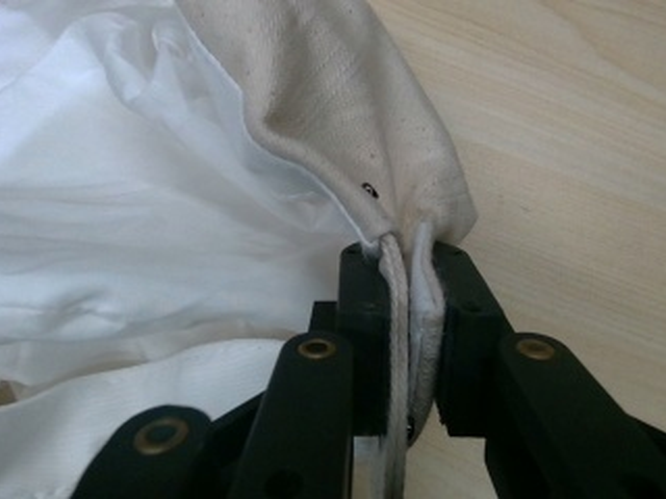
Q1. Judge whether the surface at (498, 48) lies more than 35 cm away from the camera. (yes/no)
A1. no

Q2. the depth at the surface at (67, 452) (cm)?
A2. 14.2 cm

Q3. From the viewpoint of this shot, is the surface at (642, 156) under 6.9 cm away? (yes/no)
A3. no

